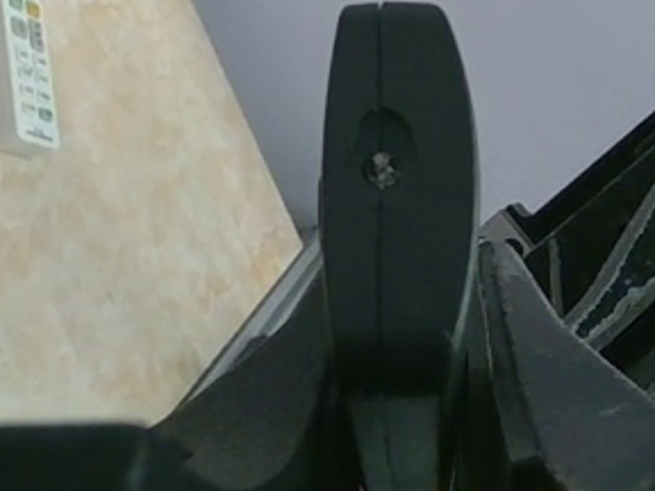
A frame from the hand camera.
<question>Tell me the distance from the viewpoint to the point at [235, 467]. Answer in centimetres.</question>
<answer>approx. 7.5 cm</answer>
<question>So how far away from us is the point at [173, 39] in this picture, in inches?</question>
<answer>approx. 31.1 in</answer>
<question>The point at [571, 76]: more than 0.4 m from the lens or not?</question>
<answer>yep</answer>
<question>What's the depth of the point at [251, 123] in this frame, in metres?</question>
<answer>approx. 0.912 m</answer>
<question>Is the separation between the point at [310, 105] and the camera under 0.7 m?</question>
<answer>nope</answer>
